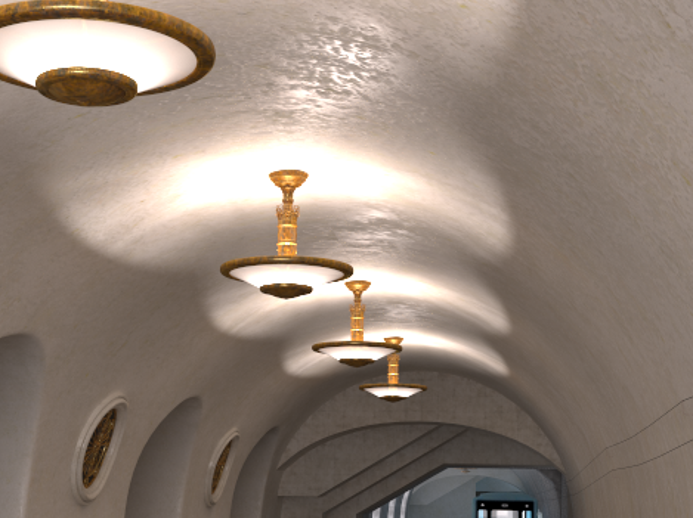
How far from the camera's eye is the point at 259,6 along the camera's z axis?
22.0 ft

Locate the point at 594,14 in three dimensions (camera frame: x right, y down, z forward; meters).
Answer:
(0.89, -0.88, 4.93)

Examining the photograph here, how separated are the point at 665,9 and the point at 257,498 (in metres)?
19.9

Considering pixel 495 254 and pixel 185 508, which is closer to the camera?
pixel 495 254

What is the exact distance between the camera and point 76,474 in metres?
12.8

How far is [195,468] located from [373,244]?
21.6 ft

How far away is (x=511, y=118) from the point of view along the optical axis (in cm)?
697

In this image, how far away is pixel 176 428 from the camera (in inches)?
680

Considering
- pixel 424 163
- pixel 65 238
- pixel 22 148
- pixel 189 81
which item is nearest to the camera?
pixel 189 81

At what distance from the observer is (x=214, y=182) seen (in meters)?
10.0

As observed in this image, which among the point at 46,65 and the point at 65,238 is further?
the point at 65,238

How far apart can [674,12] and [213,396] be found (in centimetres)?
1324

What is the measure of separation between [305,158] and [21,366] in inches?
135

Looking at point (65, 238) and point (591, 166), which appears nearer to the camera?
point (591, 166)

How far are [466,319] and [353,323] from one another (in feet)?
6.36

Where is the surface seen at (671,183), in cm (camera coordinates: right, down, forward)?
(137, -31, 571)

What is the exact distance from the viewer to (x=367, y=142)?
29.3ft

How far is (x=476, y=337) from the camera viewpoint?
681 inches

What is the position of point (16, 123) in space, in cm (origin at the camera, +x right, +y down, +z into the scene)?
(-194, -80, 767)

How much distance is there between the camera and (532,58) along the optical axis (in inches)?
232

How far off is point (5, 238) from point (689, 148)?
527 cm

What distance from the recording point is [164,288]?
1223 cm

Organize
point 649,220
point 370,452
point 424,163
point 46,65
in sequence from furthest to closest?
point 370,452 > point 424,163 > point 649,220 > point 46,65
